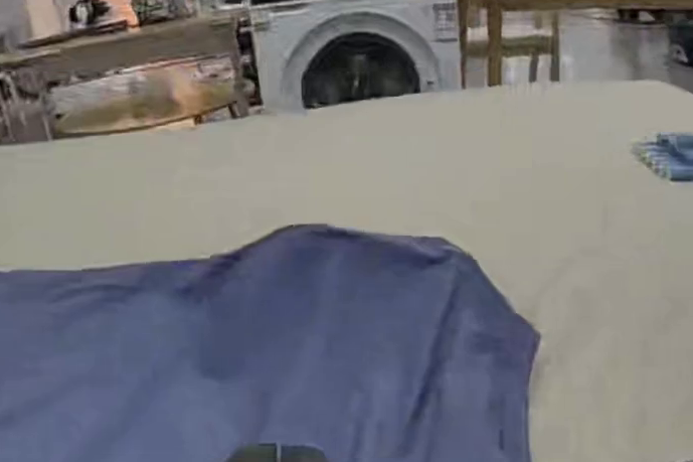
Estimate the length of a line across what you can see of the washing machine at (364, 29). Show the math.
Real size ≈ 58.5 cm
Edge pixels: (253, 44), (456, 17)
Size in the image = √((456 - 253)² + (44 - 17)²) = 205 px
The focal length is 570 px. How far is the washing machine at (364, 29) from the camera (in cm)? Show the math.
Depth = focal length · real size / size in the image = 570 · 58.5 / 205 = 162.7 cm
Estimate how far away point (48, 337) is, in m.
0.500
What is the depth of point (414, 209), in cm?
65.0
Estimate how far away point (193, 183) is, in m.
0.840
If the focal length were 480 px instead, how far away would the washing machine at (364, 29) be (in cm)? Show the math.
Depth = focal length · real size / size in the image = 480 · 58.5 / 205 = 137.0 cm
